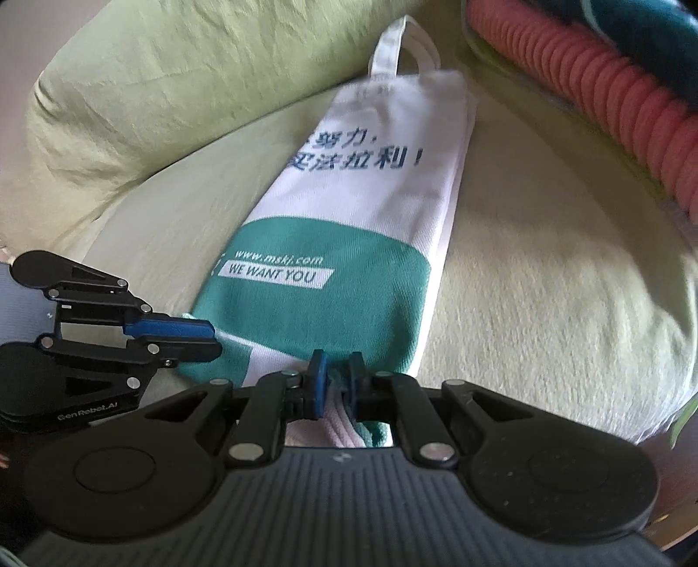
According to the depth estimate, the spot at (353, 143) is 28.2 cm from the camera.
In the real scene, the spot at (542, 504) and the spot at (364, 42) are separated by 60.9 cm, point to point.
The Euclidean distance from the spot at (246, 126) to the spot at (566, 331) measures 59.7 cm.
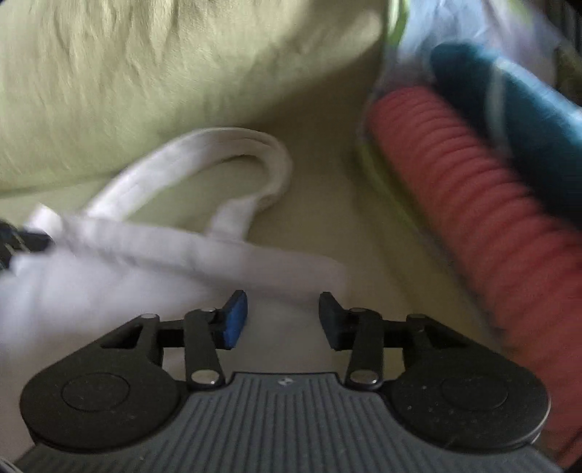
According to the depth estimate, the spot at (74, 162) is 30.5 cm from the camera.
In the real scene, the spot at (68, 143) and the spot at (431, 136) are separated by 46.5 cm, point to point.
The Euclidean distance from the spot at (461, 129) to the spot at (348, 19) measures 18.7 cm.
